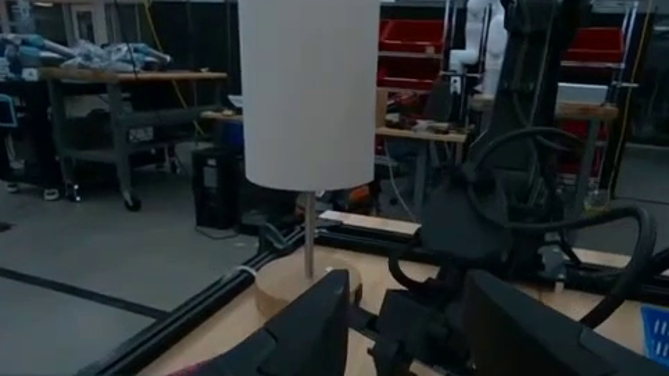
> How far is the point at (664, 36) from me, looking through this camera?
453.1 centimetres.
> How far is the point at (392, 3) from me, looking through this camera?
406.2 centimetres.
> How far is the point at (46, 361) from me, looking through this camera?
174.3 centimetres.
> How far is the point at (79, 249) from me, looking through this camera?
278.0 centimetres.
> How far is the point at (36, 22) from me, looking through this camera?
455.2 centimetres.
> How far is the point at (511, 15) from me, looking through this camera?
46.4 centimetres.
